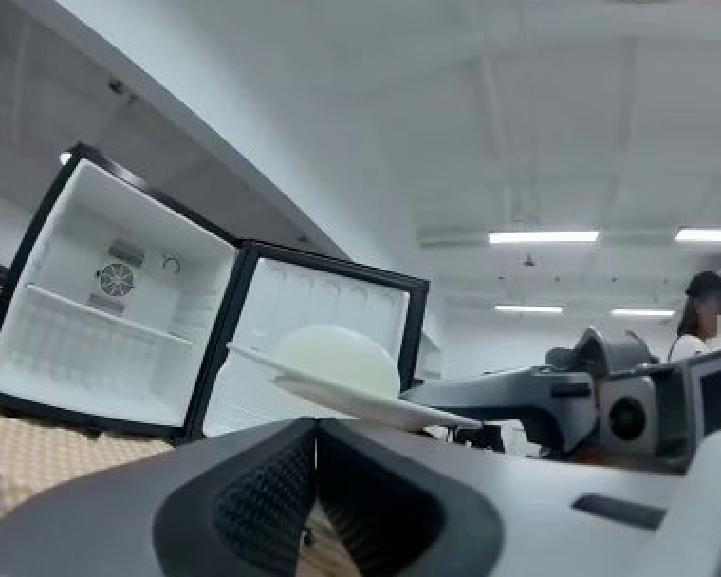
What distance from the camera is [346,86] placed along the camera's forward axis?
2.524 meters

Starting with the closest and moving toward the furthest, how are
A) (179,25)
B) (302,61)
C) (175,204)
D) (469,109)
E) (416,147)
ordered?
(175,204) < (179,25) < (302,61) < (469,109) < (416,147)

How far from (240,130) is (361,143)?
1.663 m

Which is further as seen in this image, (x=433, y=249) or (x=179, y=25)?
(x=433, y=249)

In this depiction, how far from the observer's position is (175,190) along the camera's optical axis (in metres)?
2.969

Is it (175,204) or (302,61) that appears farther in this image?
(302,61)

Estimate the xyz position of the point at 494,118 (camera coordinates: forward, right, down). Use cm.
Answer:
(260.4, 140.5, -168.5)

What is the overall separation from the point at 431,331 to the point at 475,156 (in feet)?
10.920

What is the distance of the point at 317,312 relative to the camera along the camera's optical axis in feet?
1.914

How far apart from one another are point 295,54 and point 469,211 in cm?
292.0

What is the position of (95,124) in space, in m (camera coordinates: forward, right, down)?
(2.008, -2.763, -1.806)

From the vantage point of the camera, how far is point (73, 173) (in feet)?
1.018

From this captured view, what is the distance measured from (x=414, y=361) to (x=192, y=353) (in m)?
0.472

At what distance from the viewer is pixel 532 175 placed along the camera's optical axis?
3.128 metres

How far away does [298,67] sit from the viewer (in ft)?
6.666

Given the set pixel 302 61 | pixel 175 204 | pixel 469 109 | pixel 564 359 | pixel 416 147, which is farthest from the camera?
pixel 416 147

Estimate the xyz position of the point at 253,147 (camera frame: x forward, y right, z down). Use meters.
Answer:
(1.693, -0.687, -0.951)

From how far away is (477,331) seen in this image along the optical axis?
239.46 inches

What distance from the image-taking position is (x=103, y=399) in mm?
411

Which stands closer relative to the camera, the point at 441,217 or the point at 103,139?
the point at 103,139

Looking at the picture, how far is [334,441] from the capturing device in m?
0.095

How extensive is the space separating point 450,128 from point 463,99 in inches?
13.92

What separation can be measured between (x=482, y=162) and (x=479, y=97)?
0.822 meters
